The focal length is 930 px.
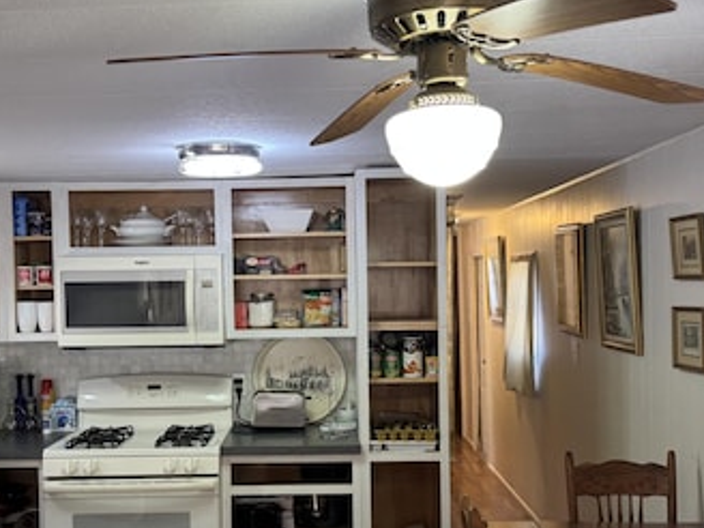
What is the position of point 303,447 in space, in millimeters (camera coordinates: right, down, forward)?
(-213, 810, 4041)

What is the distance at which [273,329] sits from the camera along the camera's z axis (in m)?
4.35

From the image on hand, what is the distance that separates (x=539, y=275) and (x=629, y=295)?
1.92 meters

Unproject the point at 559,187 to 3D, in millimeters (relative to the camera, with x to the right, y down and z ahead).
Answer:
(1199, -436, 5495)

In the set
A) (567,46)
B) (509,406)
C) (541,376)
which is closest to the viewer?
(567,46)

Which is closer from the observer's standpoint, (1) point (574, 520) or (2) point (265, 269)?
(1) point (574, 520)

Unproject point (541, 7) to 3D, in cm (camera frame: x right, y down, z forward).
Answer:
(26, -35, 132)

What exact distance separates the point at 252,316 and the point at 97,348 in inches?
33.3

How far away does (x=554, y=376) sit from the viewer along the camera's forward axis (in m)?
5.60

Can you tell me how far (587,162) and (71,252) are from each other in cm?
240

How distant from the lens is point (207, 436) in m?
4.21

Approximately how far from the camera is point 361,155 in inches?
154

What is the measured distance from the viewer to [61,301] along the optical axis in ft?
14.0

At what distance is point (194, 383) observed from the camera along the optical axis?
456 centimetres

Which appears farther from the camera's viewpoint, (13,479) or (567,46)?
(13,479)

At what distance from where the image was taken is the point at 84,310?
14.0 feet

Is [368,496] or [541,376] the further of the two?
[541,376]

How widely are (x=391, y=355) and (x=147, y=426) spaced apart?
50.5 inches

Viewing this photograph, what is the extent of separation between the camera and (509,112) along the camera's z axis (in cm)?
290

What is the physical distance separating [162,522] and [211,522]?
21cm

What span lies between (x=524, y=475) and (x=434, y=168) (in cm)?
530

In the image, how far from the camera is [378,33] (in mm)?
1565

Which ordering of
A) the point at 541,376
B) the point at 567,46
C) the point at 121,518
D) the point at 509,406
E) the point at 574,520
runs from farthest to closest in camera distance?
the point at 509,406
the point at 541,376
the point at 121,518
the point at 574,520
the point at 567,46
